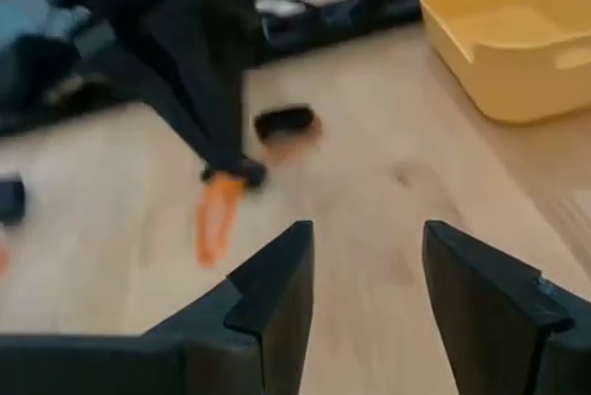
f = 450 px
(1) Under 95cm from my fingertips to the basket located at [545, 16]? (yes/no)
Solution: yes
